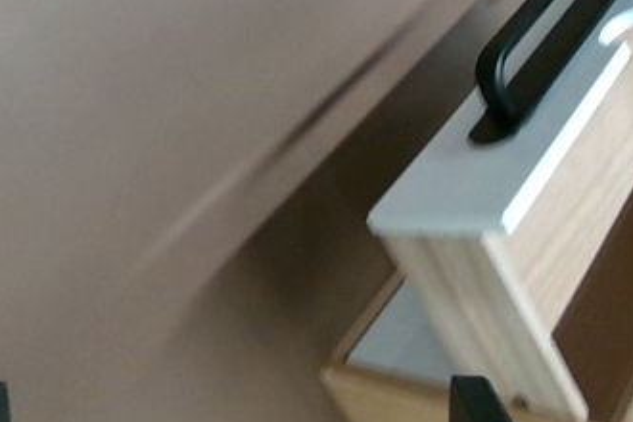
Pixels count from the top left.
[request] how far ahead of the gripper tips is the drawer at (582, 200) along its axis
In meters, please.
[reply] About 0.285m.
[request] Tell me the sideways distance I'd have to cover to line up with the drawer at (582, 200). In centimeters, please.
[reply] Right: 19.3cm.
